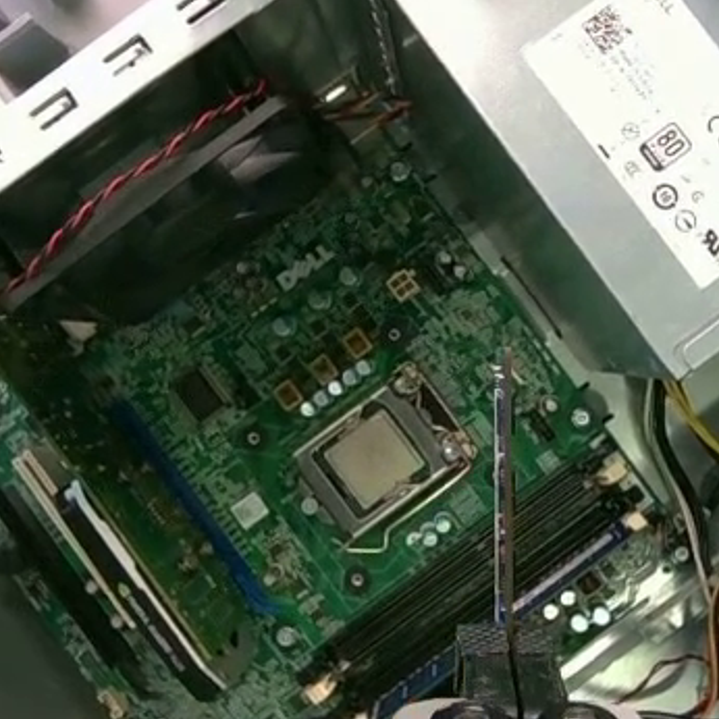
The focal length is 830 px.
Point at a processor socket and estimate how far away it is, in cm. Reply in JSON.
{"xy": [400, 447], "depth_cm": 34.9}
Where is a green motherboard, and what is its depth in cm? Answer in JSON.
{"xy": [275, 443], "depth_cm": 35.3}
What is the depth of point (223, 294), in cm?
35.5
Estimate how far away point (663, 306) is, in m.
0.214
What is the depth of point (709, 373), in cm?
36.5
